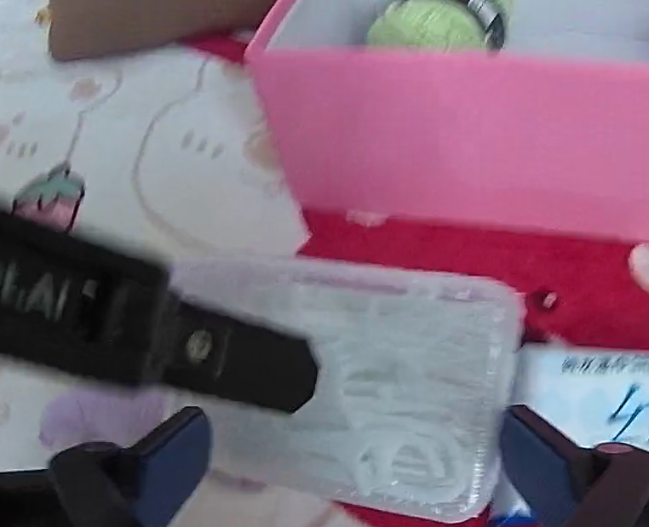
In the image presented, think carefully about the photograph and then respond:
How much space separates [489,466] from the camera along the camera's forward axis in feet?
0.388

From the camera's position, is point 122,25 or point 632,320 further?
point 122,25

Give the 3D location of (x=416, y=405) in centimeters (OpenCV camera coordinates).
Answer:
(1.8, 2.8, 12.2)

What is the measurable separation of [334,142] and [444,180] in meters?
0.059

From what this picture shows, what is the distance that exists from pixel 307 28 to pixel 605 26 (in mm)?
234

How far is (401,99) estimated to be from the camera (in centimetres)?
28.1

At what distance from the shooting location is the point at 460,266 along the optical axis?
32.1 cm

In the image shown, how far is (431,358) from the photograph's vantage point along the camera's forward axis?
0.123m

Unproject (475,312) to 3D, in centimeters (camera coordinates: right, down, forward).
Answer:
(3.0, 1.0, 12.4)

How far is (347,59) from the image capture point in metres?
0.270

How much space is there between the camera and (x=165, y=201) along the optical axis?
0.397m

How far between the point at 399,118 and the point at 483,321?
18.5cm

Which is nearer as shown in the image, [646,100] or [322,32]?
[646,100]

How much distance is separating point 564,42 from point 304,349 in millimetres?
398

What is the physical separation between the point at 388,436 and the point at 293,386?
0.072ft

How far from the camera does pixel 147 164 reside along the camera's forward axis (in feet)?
1.390

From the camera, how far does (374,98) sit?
28.4 centimetres

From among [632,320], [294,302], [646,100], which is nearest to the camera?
[294,302]

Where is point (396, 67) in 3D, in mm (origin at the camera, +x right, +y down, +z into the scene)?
(31, -86, 267)

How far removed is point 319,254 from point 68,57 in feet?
1.189

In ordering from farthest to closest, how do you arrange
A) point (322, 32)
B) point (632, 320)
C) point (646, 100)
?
point (322, 32) > point (632, 320) > point (646, 100)

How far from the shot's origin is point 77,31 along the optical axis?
526mm

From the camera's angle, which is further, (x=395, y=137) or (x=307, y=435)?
(x=395, y=137)
